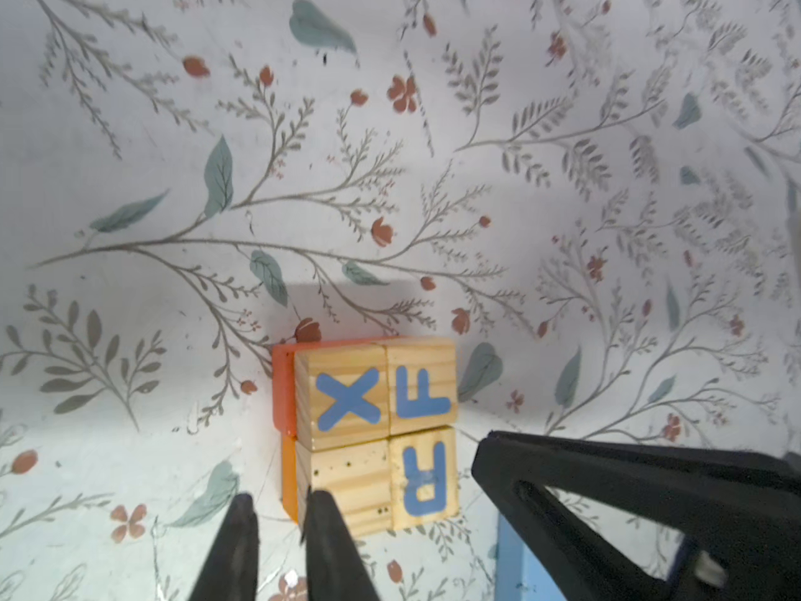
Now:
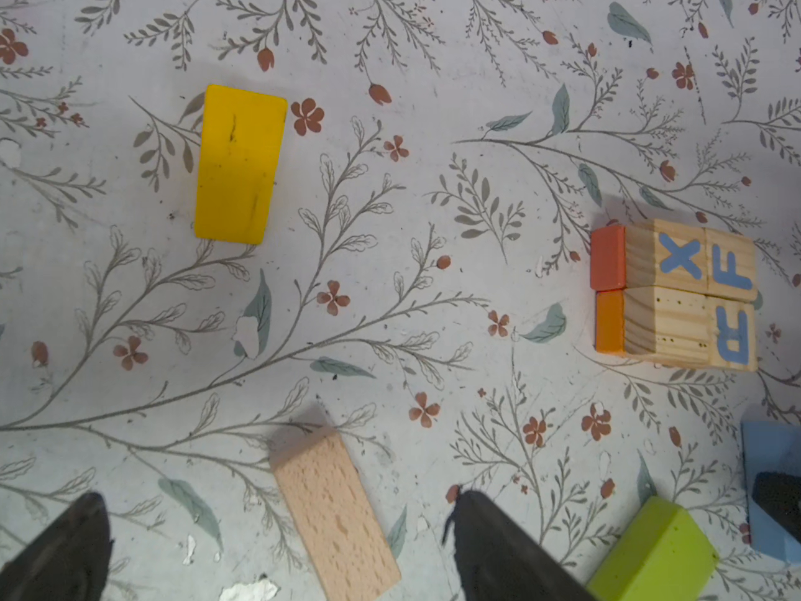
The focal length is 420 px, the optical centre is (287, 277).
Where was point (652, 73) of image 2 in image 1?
[358, 98]
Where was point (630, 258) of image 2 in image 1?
[297, 402]
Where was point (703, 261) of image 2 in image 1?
[383, 395]
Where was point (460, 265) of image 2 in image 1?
[56, 456]
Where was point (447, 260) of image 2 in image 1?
[30, 456]
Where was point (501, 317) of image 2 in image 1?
[132, 511]
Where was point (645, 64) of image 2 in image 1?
[348, 86]
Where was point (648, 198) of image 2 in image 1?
[355, 276]
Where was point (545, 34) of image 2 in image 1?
[188, 62]
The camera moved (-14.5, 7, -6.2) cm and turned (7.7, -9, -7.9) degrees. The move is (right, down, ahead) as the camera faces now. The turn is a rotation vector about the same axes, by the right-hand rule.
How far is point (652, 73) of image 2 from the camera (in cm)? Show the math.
Match in image 1: (358, 98)
Lens distortion: small, but non-square pixels can throw off triangulation
Depth by eye ≈ 24.3 cm
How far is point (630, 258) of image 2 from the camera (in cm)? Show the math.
Match in image 1: (297, 402)
Lens distortion: small
Corrected for the turn = (297, 402) rotated by (-7.7, 9, 7.9) degrees = (343, 473)
Parallax in x = 343 − 630 = -287 px
Pixels from centre = 343 − 287 = 56 px
Depth = (focal length × move right − pixels from centre × move ahead) ÷ parallax = (420 × (-14.5) − 56 × (-6.2)) ÷ (-287) = (-6090 − (-347.2)) ÷ (-287) = -5742.8 ÷ (-287) = 20.0 cm
